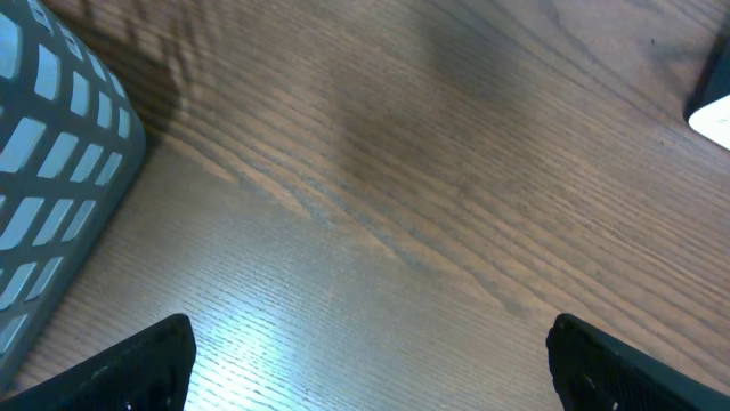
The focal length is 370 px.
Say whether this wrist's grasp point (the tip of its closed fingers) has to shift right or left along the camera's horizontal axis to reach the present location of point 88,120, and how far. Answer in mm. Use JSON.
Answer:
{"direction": "left", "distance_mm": 136}

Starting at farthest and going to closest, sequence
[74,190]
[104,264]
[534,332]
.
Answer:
1. [534,332]
2. [104,264]
3. [74,190]

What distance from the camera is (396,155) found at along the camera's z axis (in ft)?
0.931

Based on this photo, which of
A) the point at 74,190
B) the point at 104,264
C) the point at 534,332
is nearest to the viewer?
the point at 74,190

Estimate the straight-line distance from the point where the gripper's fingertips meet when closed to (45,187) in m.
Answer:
0.171

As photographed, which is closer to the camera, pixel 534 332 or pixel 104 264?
pixel 104 264

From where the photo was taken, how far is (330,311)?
0.271 m

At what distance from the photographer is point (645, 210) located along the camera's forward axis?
0.298m

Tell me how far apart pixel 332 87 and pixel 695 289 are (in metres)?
0.332

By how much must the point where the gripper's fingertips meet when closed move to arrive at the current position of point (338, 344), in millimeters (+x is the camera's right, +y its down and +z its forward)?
(-21, 67, 174)

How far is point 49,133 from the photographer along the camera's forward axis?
0.517 feet

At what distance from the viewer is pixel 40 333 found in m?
0.253

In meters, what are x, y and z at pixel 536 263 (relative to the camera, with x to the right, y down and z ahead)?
(0.131, 0.044, 0.287)

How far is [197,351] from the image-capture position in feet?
0.856

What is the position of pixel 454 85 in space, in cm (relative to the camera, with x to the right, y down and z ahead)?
(6.8, -9.6, 29.2)

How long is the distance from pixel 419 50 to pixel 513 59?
0.256ft

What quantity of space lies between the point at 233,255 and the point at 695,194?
0.372 m

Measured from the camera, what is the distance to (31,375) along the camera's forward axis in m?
0.251

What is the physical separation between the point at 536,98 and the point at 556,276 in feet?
0.467

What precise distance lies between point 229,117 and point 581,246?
0.947ft

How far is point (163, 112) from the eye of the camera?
0.890 feet

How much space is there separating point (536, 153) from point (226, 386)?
29.1cm

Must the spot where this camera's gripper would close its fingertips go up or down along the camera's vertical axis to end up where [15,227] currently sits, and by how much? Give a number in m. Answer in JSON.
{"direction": "up", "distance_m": 0.024}

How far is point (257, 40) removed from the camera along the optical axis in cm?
28.1

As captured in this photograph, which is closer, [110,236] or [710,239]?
[110,236]

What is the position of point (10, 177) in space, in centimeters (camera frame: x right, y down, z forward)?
(-14.5, -1.2, 14.8)
